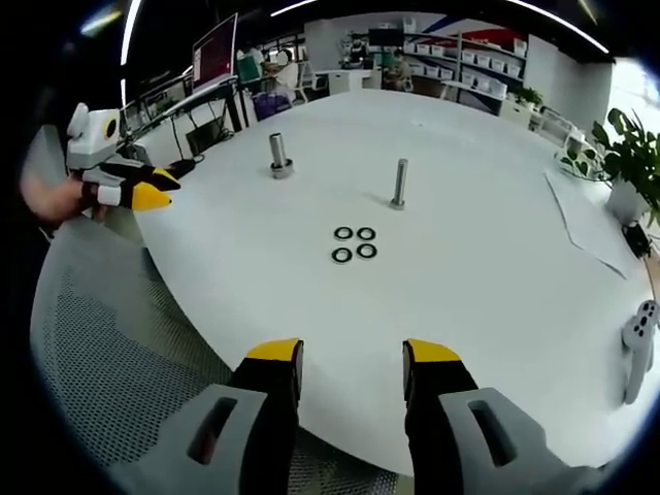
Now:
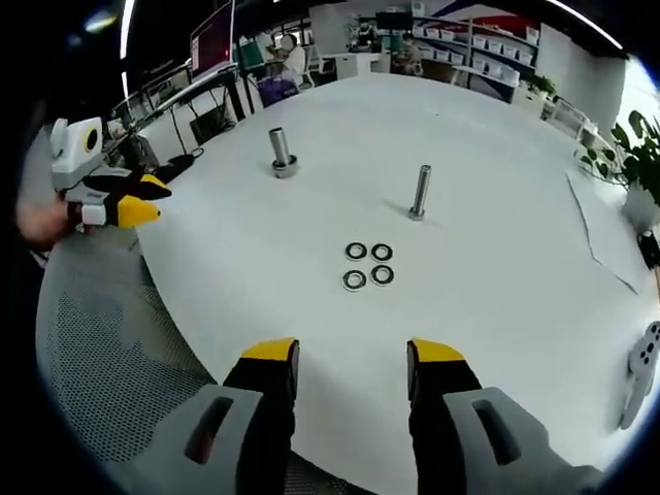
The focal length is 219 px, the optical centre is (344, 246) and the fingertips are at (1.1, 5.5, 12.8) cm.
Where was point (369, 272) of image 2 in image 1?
[355, 249]
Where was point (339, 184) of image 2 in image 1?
[329, 182]
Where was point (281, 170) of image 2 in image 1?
[278, 171]
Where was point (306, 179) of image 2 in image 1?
[300, 180]
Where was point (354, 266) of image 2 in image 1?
[341, 245]
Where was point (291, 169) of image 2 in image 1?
[287, 171]
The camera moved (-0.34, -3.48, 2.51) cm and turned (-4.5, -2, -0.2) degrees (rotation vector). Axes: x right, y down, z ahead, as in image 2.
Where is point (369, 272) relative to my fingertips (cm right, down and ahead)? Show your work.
In image 1: (355, 249)
Lens distortion: small
Without the rotation = (355, 249) rotated by (4.5, 2, 0.2) degrees = (363, 232)
Parallax in y = 232 - 272 = -40 px
Pixels from centre = 232 - 246 = -14 px
Depth = (focal length * move down - pixels from centre * move ahead) / parallax = (219 * (-3.48) - (-14) * 2.51) / (-40) = (-762.12 - (-35.14)) / (-40) = -726.98 / (-40) = 18.2 cm
Right of the camera = (x - centre x) * depth / focal length = (369 - 344) * 18.2 / 219 = 2.1 cm
Down from the camera = (y - centre y) * depth / focal length = (272 - 246) * 18.2 / 219 = 2.2 cm
From the fingertips = (right, down, depth) - fingertips = (2.1, 2.2, 18.2) - (1.1, 5.5, 12.8) = (1.0, -3.3, 5.4) cm
Between the fingers? no
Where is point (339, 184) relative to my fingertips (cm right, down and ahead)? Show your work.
In image 1: (329, 182)
Lens distortion: small
Without the rotation = (329, 182) rotated by (4.5, 2, 0.2) degrees = (337, 163)
Parallax in y = 163 - 184 = -21 px
Pixels from centre = 163 - 246 = -83 px
Depth = (focal length * move down - pixels from centre * move ahead) / parallax = (219 * (-3.48) - (-83) * 2.51) / (-21) = (-762.12 - (-208.33)) / (-21) = -553.79 / (-21) = 26.4 cm
Right of the camera ≈ -0.5 cm
Down from the camera ≈ -7.8 cm
From the fingertips = (right, down, depth) - fingertips = (-0.5, -7.8, 26.4) - (1.1, 5.5, 12.8) = (-1.6, -13.3, 13.6) cm
Between the fingers? no
